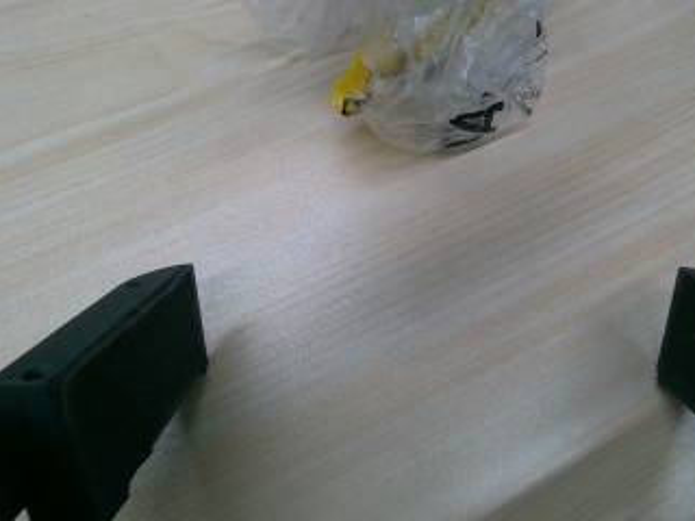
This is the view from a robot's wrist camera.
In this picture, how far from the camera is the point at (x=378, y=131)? about 114 millimetres
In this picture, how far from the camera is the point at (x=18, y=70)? about 144 millimetres
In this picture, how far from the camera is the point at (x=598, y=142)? about 116 millimetres
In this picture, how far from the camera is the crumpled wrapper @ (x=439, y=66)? about 101 millimetres
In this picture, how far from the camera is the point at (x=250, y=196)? about 117 millimetres
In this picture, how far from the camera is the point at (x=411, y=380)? about 94 millimetres
